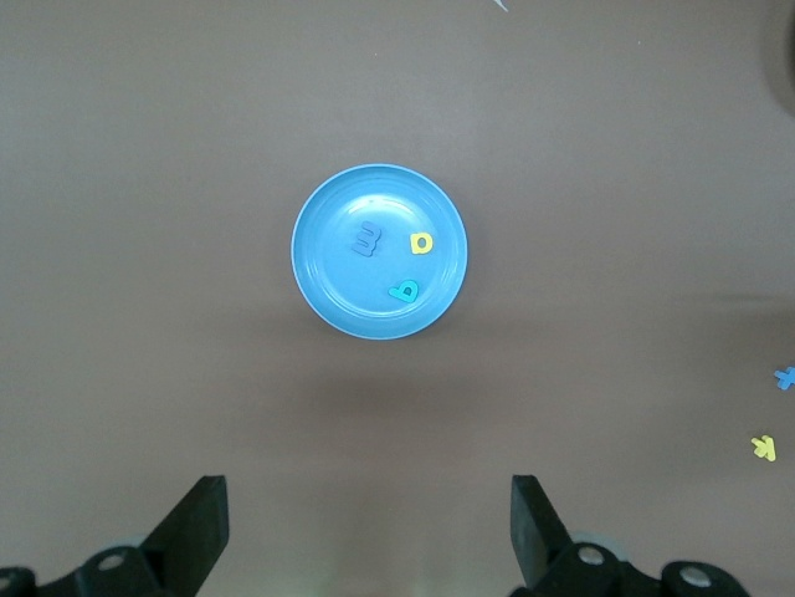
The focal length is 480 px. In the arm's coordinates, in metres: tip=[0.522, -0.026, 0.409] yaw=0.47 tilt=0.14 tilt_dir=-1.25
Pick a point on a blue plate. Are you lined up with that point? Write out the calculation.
Blue plate: pixel (362, 292)
Where the gripper would land: (399, 279)
Error right in the image ~ -0.044 m
Error up in the image ~ -0.014 m
Image right, in the arm's axes = (cos(yaw), sin(yaw)) = (cos(0.47), sin(0.47)) = (0.892, 0.453)
Image up, in the arm's axes = (-sin(yaw), cos(yaw)) = (-0.453, 0.892)
Move = error right * image right + error up * image up = -0.044 * (0.892, 0.453) + (-0.014) * (-0.453, 0.892) = (-0.033, -0.032) m
Goal = tip + move = (0.522, -0.026) + (-0.033, -0.032) = (0.489, -0.058) m
Length of the move = sqrt((-0.033)**2 + (-0.032)**2) = 0.046 m
Lined up (within 0.02 m)? 0.046 >= 0.02, so no
